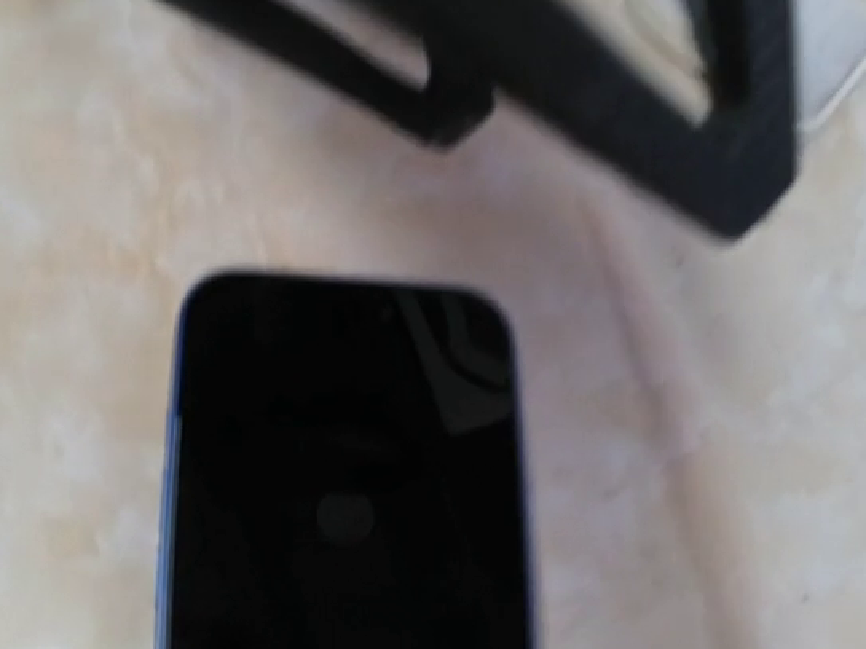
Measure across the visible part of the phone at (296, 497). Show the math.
Physical size ≈ 7.1 cm
Endpoints: (163, 497), (522, 497)
Apparent size = 522 - 163 = 359 px
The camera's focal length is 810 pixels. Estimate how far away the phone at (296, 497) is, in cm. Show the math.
Distance = focal length * physical size / apparent size = 810 * 7.1 / 359 = 16.0 cm
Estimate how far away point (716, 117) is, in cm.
9.1
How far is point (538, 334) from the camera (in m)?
0.187
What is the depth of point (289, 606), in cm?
14.3
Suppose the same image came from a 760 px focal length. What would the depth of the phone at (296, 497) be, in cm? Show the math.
Distance = focal length * physical size / apparent size = 760 * 7.1 / 359 = 15.0 cm
